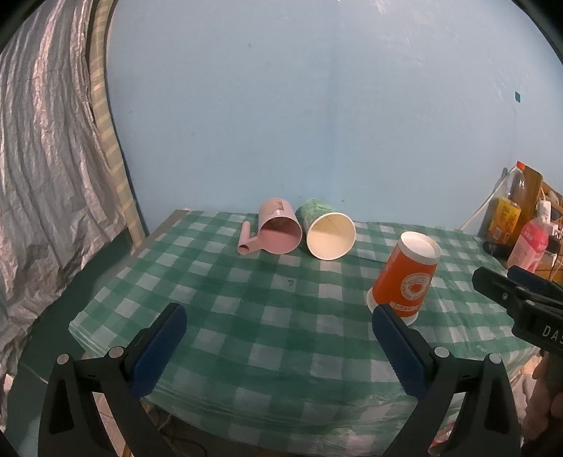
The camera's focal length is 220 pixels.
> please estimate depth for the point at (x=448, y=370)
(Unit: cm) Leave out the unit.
4.8
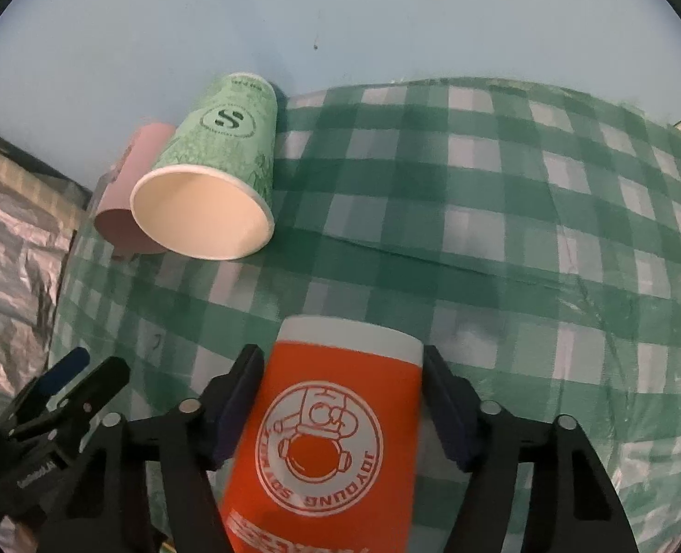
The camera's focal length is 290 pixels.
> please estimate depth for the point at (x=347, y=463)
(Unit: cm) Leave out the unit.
7.5
